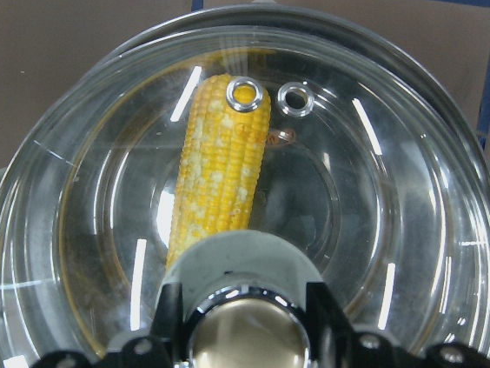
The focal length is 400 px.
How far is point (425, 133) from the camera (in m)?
0.205
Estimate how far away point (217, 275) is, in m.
0.144
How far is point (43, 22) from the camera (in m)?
0.325
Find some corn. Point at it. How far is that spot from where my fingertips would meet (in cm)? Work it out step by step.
Where the fingertips would meet: pixel (244, 307), depth ≈ 16.0 cm
Corn: pixel (225, 169), depth ≈ 22.9 cm
Ahead = object depth - fingertip depth = 22.9 - 16.0 = 6.9 cm
Right of the fingertips ≈ -0.6 cm
Down from the fingertips ≈ -5.3 cm
Straight-line distance = √(ahead² + right² + down²) = √(6.9² + (-0.6)² + (-5.3)²) = 8.7 cm
